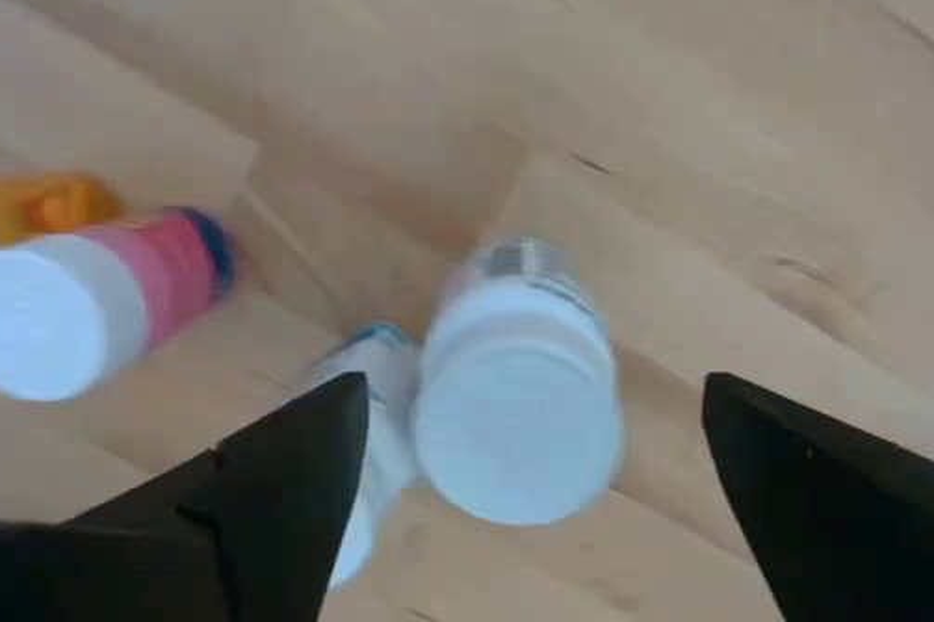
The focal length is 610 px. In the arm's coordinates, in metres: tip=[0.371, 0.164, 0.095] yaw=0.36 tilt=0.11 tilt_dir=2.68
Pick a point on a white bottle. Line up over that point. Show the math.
White bottle: pixel (517, 420)
Where the gripper would land: (543, 365)
Error right in the image ≈ -0.006 m
Error up in the image ≈ -0.012 m
Image right, in the arm's axes = (cos(yaw), sin(yaw)) = (cos(0.36), sin(0.36)) = (0.936, 0.352)
Image up, in the arm's axes = (-sin(yaw), cos(yaw)) = (-0.352, 0.936)
Move = error right × image right + error up × image up = -0.006 × (0.936, 0.352) + (-0.012) × (-0.352, 0.936) = (-0.001, -0.013) m
New position = tip + move = (0.371, 0.164) + (-0.001, -0.013) = (0.370, 0.151) m
Distance to move = √((-0.001)² + (-0.013)²) = 0.013 m
Lined up already (within 0.02 m)? 0.013 < 0.02, so yes
